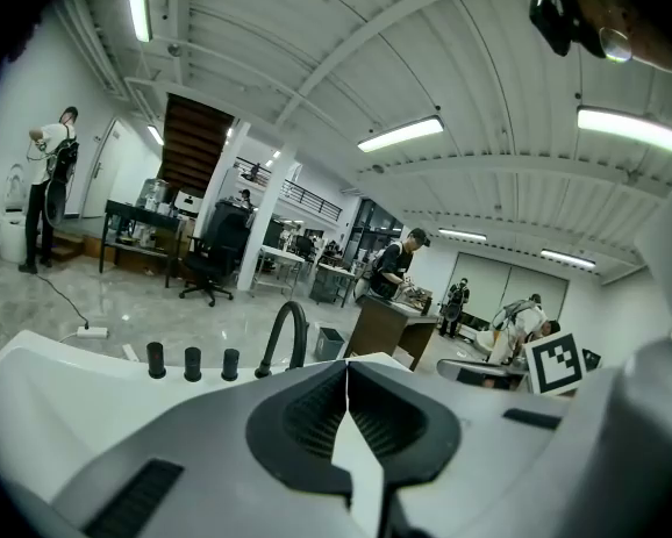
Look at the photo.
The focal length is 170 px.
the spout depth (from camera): 0.33 m
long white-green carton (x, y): not in view
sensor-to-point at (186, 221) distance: 2.20 m
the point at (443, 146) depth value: 1.92 m
